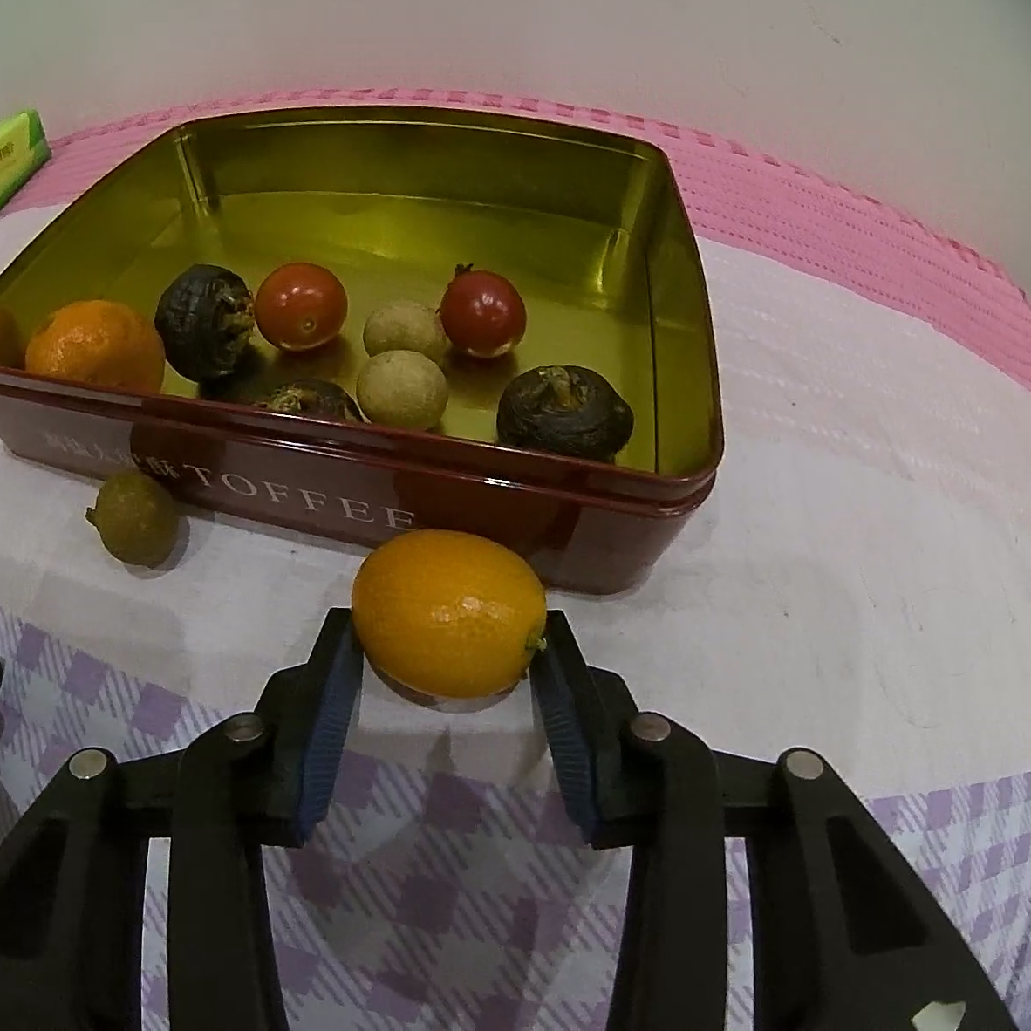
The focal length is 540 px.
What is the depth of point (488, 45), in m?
0.284
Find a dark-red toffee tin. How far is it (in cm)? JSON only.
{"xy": [310, 500], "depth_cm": 12.3}
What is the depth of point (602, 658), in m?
0.123
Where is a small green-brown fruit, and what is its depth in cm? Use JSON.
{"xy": [135, 517], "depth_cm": 12.2}
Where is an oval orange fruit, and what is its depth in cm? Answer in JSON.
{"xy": [449, 631], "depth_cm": 9.8}
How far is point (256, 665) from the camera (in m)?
0.122
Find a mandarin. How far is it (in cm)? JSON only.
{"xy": [96, 347], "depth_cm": 11.9}
